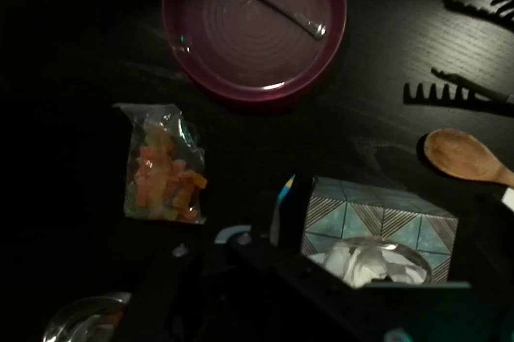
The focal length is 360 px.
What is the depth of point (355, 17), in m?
0.378
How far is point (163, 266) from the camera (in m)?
0.101
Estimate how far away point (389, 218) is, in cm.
26.2
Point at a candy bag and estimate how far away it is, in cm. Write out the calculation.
Location: (165, 184)
Opposite edges: (156, 105), (167, 220)
Size in the image = √((167 − 156)² + (220 − 105)²) = 116 px
True size ≈ 12.0 cm
Distance = focal length × true size / size in the image = 360 × 12.0 / 116 = 37.2 cm
